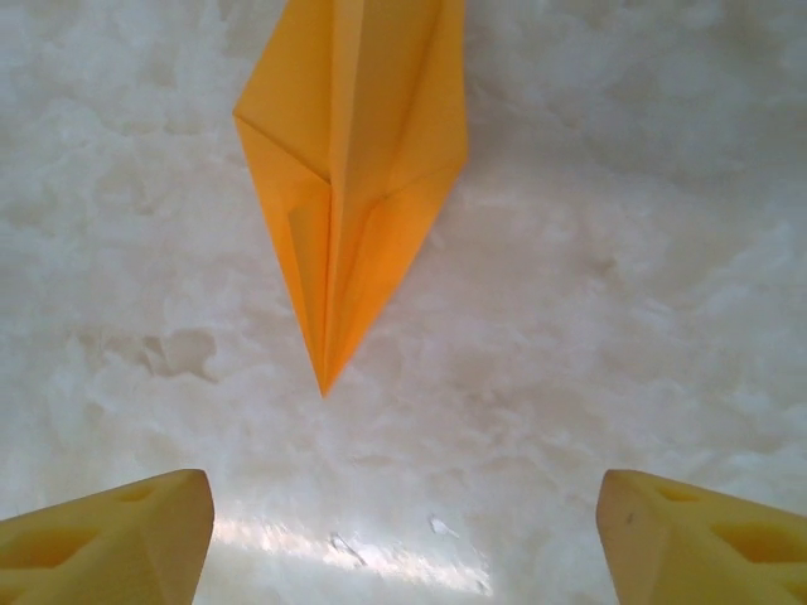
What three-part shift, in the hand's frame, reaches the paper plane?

left by 0.022 m; up by 0.024 m; forward by 0.154 m

